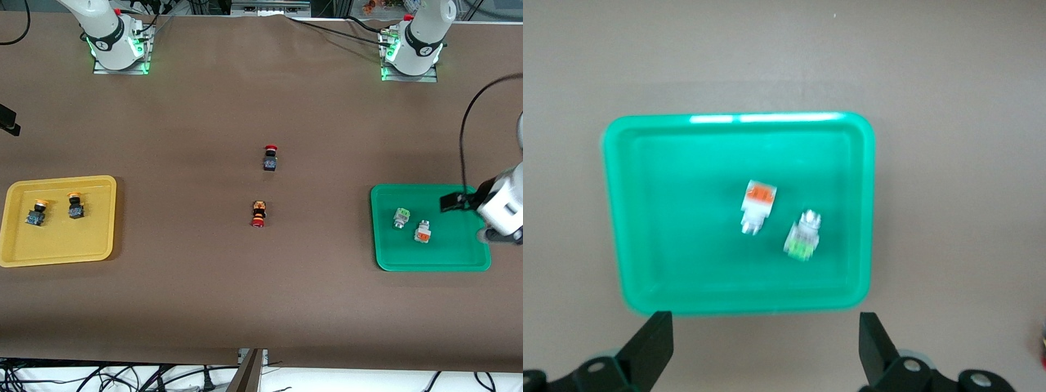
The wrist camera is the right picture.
Hey, how wide's the tray @ (670, 204)?
Answer: 13.0 inches
How far away from the viewer does the tray @ (670, 204) sit?
Answer: 16.6 inches
